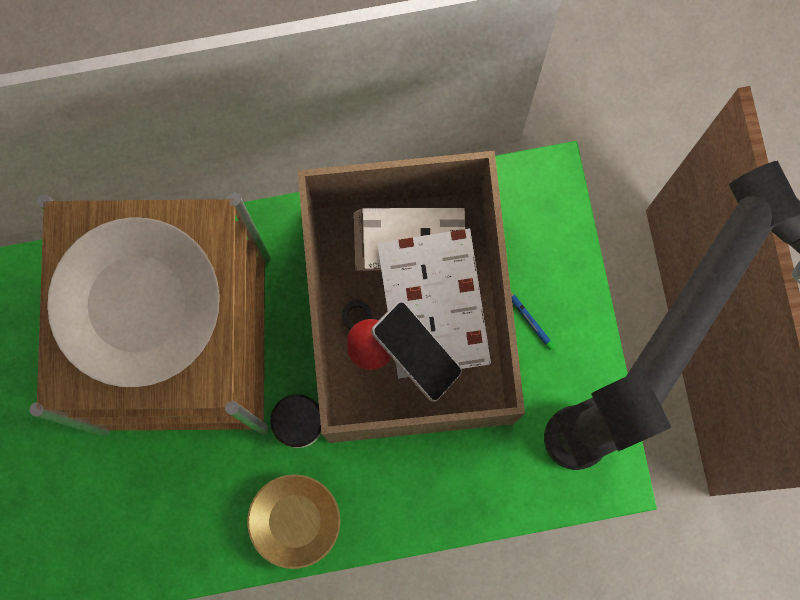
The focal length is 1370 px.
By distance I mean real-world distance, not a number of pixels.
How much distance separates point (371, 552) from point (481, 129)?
109.1cm

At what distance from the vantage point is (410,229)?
212.4 centimetres

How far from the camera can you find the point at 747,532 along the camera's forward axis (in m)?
2.96

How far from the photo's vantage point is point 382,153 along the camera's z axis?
298.0 cm

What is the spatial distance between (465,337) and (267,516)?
17.33 inches

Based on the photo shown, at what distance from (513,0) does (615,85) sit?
0.94 meters

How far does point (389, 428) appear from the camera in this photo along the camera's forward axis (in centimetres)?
203.8

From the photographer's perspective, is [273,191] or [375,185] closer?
[375,185]

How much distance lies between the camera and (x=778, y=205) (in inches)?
77.52

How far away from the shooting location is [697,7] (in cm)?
314.8

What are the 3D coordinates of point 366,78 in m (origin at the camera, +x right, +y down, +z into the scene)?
(-0.060, -0.398, 2.470)

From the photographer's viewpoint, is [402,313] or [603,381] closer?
[402,313]

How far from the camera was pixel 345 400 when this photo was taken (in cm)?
223.7

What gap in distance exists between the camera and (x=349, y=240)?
89.78 inches

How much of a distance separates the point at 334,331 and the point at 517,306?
0.995 feet

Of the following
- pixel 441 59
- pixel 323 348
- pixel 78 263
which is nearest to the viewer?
pixel 78 263

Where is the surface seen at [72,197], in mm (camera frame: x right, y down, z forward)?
(-683, -214, 2864)
